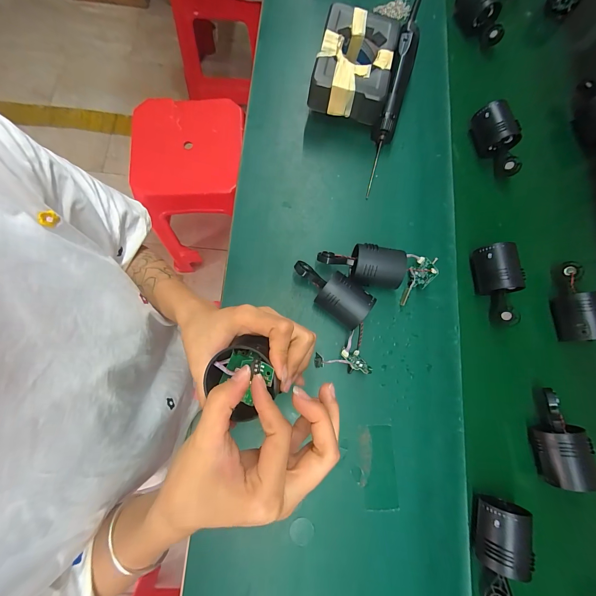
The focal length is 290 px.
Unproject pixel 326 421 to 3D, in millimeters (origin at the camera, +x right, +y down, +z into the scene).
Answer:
(18, 79, 188)

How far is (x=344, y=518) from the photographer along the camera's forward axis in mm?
368

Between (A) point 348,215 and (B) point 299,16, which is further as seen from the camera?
(B) point 299,16

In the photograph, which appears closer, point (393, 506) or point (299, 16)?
point (393, 506)

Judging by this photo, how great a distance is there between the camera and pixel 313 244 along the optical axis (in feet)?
1.479

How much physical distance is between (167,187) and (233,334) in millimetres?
660

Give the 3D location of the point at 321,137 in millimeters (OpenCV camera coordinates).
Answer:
(41, -273, 499)

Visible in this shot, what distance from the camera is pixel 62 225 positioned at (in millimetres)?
240

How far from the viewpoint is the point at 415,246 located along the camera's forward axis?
457mm

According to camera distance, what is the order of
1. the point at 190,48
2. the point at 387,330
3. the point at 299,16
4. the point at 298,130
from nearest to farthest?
the point at 387,330
the point at 298,130
the point at 299,16
the point at 190,48

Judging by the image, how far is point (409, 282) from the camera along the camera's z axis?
1.427 feet

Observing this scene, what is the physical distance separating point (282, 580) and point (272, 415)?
309 millimetres

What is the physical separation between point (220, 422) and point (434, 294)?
37.2cm

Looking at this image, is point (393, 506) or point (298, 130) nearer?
point (393, 506)

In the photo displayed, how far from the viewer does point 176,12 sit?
101.6cm

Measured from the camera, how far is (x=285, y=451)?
0.179m

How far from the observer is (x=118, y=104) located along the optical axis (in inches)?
61.48

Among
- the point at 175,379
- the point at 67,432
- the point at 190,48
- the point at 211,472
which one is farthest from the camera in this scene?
the point at 190,48

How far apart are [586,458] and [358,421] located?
0.914 feet

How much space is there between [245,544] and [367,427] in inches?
8.13

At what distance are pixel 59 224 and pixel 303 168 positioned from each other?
34.8cm

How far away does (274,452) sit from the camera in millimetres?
177

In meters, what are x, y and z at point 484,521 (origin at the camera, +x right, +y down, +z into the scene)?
(0.227, 0.272, 0.358)
